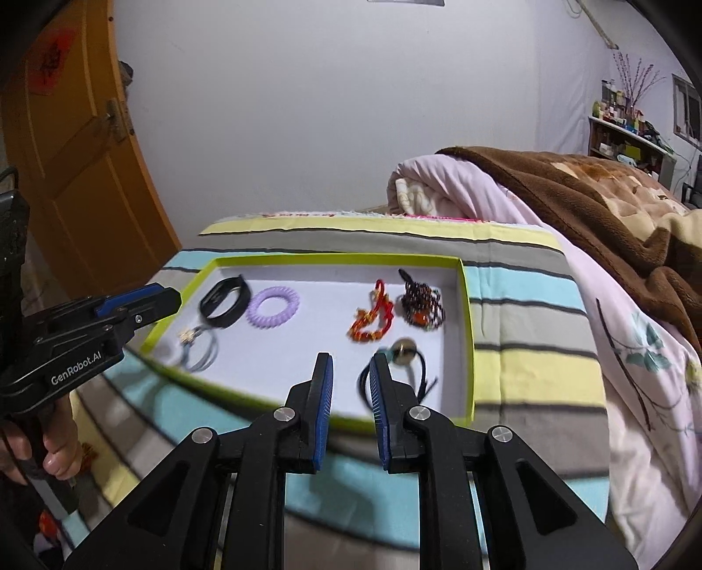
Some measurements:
| closest between the point at [357, 88] and the point at [189, 378] | the point at [189, 378] |
| camera depth of the brown blanket near [570, 193] | 37 centimetres |
